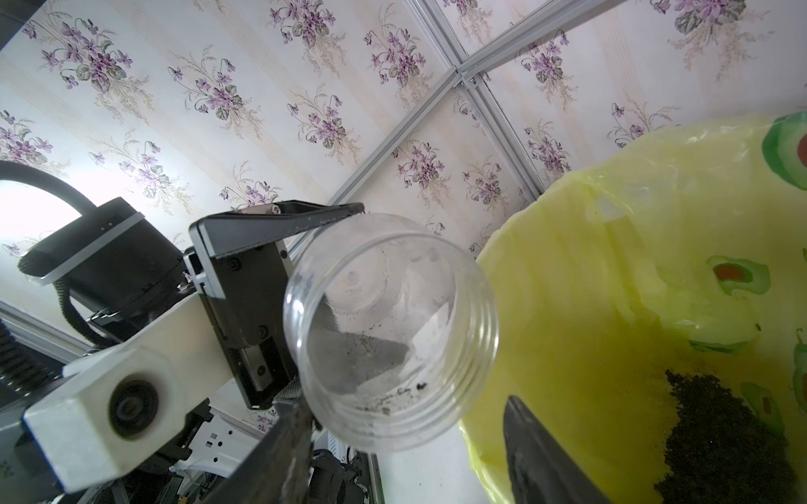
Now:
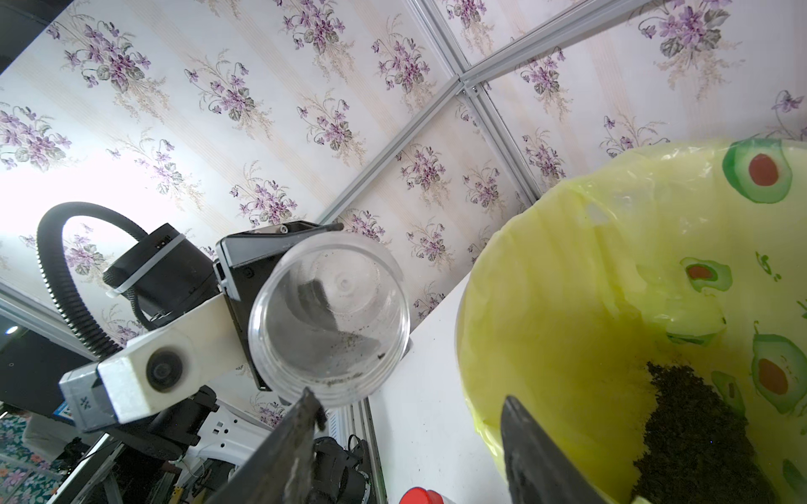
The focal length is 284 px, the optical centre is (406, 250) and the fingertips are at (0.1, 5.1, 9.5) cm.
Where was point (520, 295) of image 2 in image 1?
[524, 300]
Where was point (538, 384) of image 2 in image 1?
[544, 400]
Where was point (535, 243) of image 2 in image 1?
[539, 241]
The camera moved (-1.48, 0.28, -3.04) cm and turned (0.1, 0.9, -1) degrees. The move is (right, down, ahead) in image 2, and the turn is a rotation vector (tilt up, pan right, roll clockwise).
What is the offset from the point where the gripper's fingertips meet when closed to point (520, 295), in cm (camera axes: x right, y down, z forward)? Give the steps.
In image 1: (524, 300)
Lens distortion: small
Corrected for the turn = (524, 300) rotated by (-0.1, -0.9, 1) degrees = (518, 302)
Disparity in y = 302 - 295 = 7 px, too small to triangulate
Depth ≈ 31.2 cm
Right of the camera ≈ 12.6 cm
Down from the camera ≈ 4.6 cm
Offset = (right, down, depth) - fingertips = (12.6, 4.6, 31.2) - (0.1, 5.1, 9.5) = (12.5, -0.5, 21.7) cm
Would closing now pinch that exact spot? no
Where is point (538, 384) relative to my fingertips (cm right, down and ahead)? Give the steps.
In image 1: (544, 400)
Lens distortion: small
Corrected for the turn = (544, 400) rotated by (-0.1, -0.9, 1) degrees = (536, 402)
Disparity in y = 402 - 384 = 18 px
Pixels from centre = 402 - 250 = 152 px
Depth = (focal length × move down - pixels from centre × move ahead) / disparity = (284 × 0.28 - 152 × (-3.04)) / 18 = (79.52 - (-462.08)) / 18 = 541.6 / 18 = 30.1 cm
Right of the camera ≈ 14.0 cm
Down from the camera ≈ 13.3 cm
Offset = (right, down, depth) - fingertips = (14.0, 13.3, 30.1) - (0.1, 5.1, 9.5) = (13.9, 8.2, 20.6) cm
Would closing now pinch that exact spot? no
